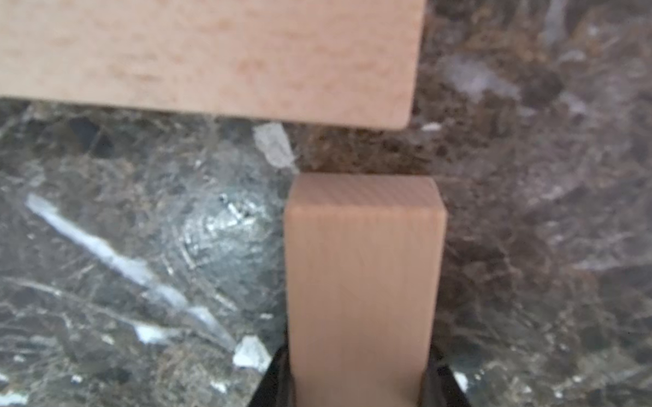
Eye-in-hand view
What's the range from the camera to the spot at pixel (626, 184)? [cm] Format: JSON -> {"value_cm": 7.3}
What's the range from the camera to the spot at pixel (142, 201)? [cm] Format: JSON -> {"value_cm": 8.6}
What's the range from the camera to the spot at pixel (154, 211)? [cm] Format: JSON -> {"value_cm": 8.7}
